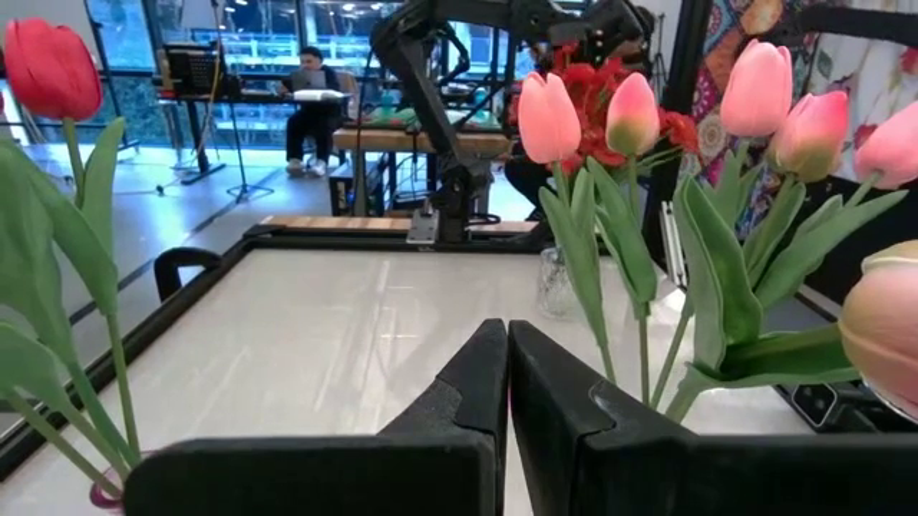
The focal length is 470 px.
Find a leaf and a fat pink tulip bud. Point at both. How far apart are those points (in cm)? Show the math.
Leaf: at (798, 260), depth ≈ 25.2 cm
Fat pink tulip bud: at (760, 86), depth ≈ 23.6 cm
Difference across the image ≈ 9.4 cm
Depth difference = 25.2 - 23.6 = 1.6 cm
Total distance = √(difference across the image² + depth difference²) = √(9.4² + 1.6²) = 9.5 cm
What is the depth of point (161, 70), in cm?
355.0
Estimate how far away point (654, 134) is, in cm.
28.0
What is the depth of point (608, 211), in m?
0.29
